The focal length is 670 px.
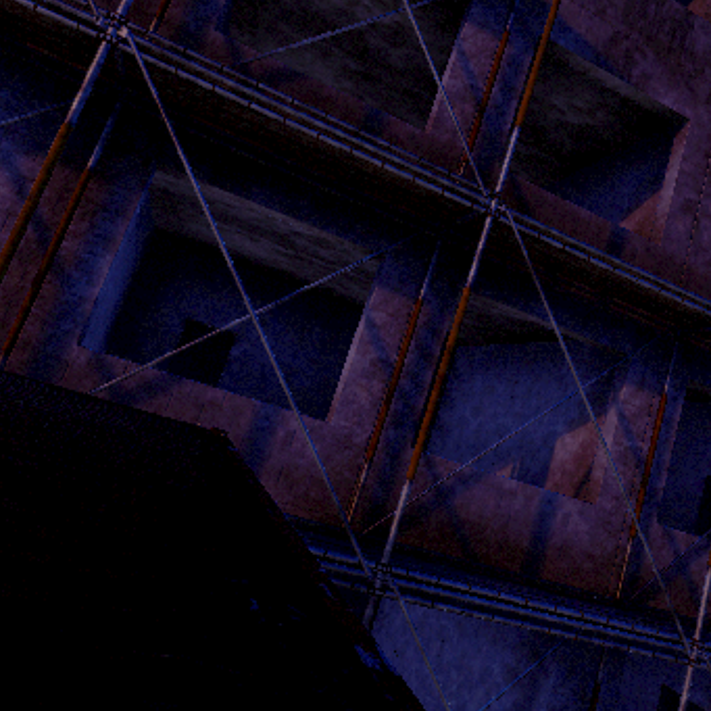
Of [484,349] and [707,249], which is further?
[484,349]

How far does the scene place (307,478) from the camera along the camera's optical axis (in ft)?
27.2

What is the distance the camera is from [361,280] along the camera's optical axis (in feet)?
42.4

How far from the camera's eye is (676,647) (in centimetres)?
751

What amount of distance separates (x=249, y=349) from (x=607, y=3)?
34.5 feet

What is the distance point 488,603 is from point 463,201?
165 inches

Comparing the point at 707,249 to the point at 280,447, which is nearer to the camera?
the point at 280,447

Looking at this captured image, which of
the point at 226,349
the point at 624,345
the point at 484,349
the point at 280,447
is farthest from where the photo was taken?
the point at 226,349

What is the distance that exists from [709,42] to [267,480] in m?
9.62

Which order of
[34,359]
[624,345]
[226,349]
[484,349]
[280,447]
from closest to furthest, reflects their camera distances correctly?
[34,359], [280,447], [624,345], [484,349], [226,349]

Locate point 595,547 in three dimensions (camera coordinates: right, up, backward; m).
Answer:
(3.42, -2.67, -9.24)

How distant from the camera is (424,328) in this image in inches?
341

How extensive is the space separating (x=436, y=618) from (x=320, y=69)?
1136cm

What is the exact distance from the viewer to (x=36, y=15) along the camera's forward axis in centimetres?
655

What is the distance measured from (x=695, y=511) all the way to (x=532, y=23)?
991 centimetres

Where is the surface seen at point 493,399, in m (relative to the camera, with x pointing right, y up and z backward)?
(3.07, -0.91, -14.29)

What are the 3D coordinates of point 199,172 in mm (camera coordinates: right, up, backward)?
(-1767, 2183, -7999)

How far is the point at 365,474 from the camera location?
819cm

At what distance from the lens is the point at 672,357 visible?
9.33 meters

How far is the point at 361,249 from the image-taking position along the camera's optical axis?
858cm

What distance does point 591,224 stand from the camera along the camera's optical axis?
929 centimetres

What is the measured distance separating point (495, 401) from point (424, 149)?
697 centimetres

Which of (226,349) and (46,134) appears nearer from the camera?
(46,134)
